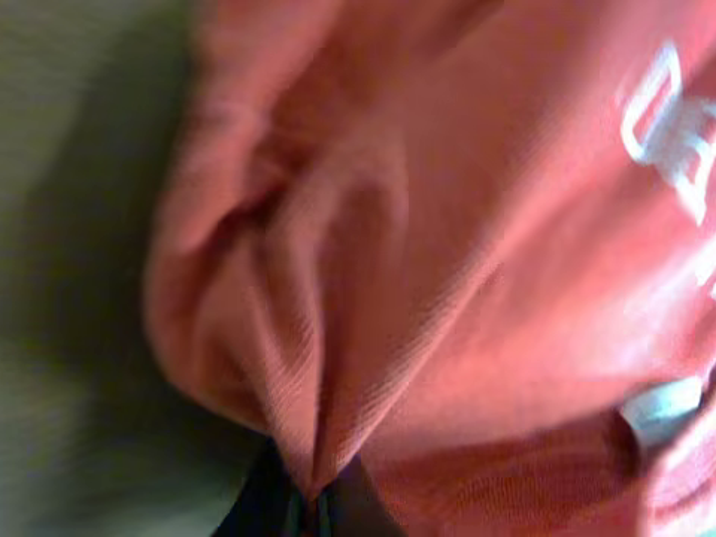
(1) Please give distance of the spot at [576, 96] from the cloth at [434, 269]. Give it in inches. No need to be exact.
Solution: Approx. 2 inches.
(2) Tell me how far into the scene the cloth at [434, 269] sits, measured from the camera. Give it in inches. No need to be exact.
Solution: Approx. 4 inches.
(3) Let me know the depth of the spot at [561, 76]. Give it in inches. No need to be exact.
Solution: Approx. 5 inches.
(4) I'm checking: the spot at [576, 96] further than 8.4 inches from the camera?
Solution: No.
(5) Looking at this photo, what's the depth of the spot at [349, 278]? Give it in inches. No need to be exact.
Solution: Approx. 4 inches.
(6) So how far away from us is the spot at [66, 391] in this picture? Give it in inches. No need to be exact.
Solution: Approx. 3 inches.
